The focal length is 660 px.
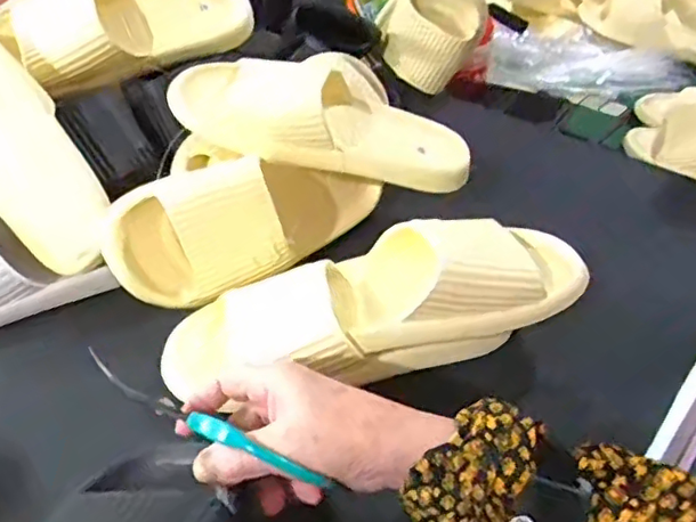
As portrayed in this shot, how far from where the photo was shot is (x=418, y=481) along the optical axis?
0.342 m

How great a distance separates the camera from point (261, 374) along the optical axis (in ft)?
1.234

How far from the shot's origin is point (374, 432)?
0.343 metres

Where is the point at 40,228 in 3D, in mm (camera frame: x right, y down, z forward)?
(-250, -26, 539)

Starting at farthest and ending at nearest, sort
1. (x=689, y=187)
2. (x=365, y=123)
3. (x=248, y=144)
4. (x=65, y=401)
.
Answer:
(x=689, y=187) > (x=365, y=123) > (x=248, y=144) > (x=65, y=401)

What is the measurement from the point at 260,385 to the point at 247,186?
182mm

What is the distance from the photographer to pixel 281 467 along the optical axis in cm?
33.8

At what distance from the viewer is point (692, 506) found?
32.9cm

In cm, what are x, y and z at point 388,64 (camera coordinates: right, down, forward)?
(5.2, -25.1, 84.7)

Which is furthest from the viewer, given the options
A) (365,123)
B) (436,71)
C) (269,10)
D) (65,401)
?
(269,10)

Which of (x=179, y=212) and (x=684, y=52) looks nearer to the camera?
(x=179, y=212)

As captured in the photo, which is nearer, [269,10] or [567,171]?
[567,171]

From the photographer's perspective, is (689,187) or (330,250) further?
(689,187)

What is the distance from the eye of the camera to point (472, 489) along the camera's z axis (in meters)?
0.336

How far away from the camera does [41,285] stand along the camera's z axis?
52.5 cm

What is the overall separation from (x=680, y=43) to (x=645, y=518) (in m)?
1.087

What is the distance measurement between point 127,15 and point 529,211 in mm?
527

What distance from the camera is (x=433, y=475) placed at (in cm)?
33.9

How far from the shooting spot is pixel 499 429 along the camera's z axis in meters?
0.345

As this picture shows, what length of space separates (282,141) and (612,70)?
0.796 meters

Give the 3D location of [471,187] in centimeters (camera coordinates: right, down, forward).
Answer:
(16.5, -9.8, 88.2)

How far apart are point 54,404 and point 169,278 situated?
119 millimetres

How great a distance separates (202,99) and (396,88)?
1.145 ft
